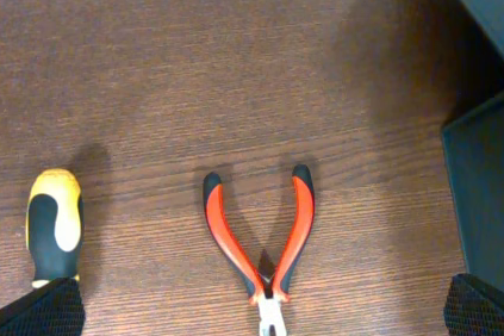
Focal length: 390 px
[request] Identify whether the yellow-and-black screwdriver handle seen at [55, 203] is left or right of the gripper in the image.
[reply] I'm going with left.
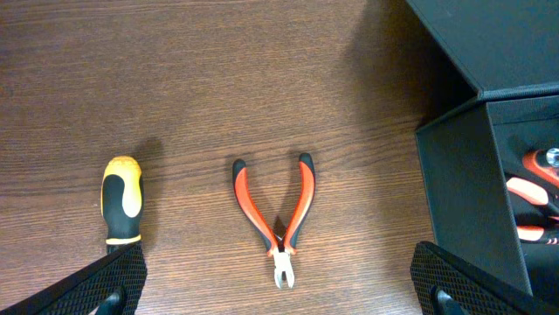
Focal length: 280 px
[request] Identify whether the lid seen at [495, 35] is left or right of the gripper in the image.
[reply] I'm going with right.
